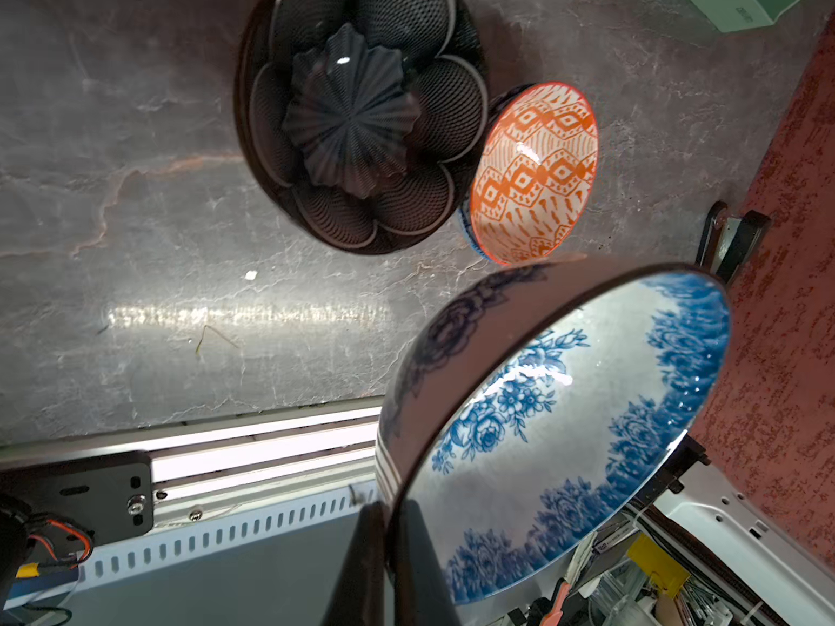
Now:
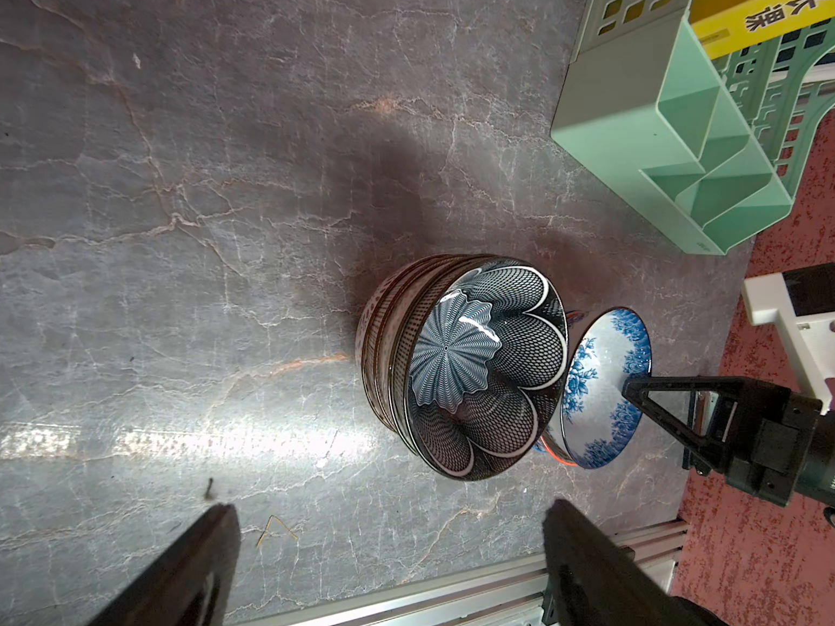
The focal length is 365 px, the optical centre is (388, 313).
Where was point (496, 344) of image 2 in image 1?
[413, 112]
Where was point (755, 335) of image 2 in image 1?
[802, 150]
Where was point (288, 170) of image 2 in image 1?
out of view
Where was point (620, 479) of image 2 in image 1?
hidden
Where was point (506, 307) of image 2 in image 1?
[417, 53]
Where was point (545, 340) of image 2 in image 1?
[463, 92]
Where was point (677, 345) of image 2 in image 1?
[694, 162]
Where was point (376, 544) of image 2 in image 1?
[329, 359]
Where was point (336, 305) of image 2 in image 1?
[230, 86]
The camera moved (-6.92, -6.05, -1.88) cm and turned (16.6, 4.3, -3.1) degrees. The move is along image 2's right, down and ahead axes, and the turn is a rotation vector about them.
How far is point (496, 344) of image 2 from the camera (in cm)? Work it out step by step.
Match in image 1: (413, 112)
Lens distortion: small, but non-square pixels can throw off triangulation
Depth ~ 24.1 cm
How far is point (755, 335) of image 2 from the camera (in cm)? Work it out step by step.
Match in image 1: (802, 150)
Lens distortion: small, but non-square pixels can throw off triangulation
Depth ~ 63.6 cm
